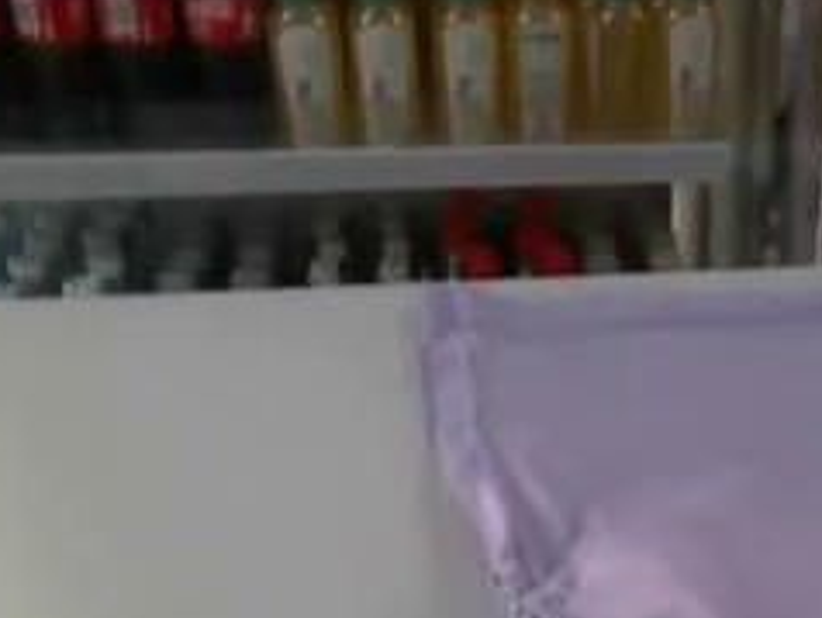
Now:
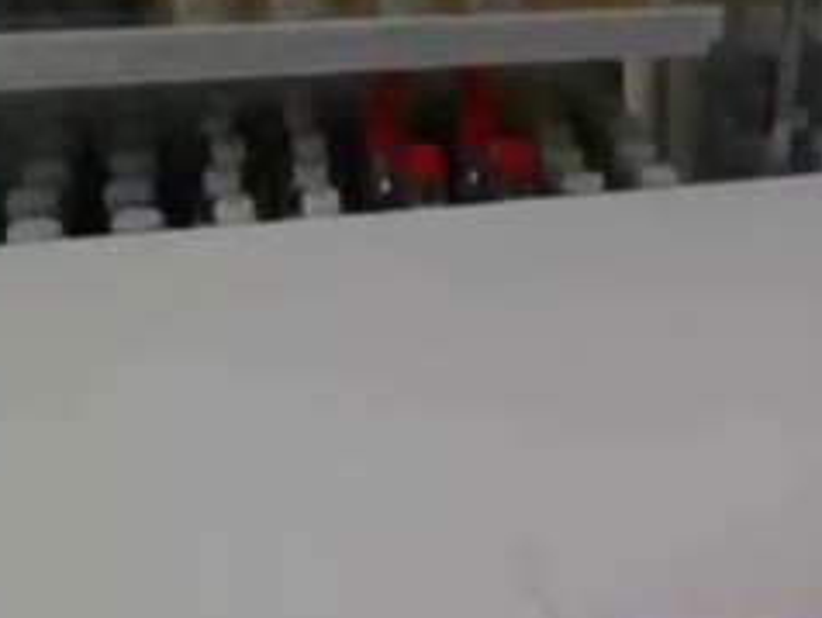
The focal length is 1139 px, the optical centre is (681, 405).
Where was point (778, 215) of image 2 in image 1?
[660, 296]
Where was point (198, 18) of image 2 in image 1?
[313, 145]
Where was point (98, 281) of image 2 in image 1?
[198, 317]
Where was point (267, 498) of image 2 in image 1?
[274, 438]
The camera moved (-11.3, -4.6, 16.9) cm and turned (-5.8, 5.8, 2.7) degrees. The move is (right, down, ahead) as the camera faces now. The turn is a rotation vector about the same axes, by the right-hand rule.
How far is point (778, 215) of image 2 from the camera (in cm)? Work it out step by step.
Match in image 1: (660, 296)
Lens distortion: small
Without the rotation = (660, 296) rotated by (5.8, -5.8, -2.7) degrees = (535, 181)
Disparity in x = 535 - 778 = -243 px
Pixels from centre = 535 - 681 = -146 px
Depth = (focal length * move right - pixels from centre * move ahead) / disparity = (1139 * (-11.3) - (-146) * 16.9) / (-243) = (-12870.7 - (-2467.4)) / (-243) = -10403.3 / (-243) = 42.8 cm
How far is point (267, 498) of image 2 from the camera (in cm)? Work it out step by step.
Match in image 1: (274, 438)
Lens distortion: small
Without the rotation = (274, 438) rotated by (5.8, -5.8, -2.7) degrees = (137, 344)
Disparity in y = 344 - 498 = -154 px
Pixels from centre = 344 - 405 = -61 px
Depth = (focal length * move down - pixels from centre * move ahead) / disparity = (1139 * (-4.6) - (-61) * 16.9) / (-154) = (-5239.4 - (-1030.9)) / (-154) = -4208.5 / (-154) = 27.3 cm
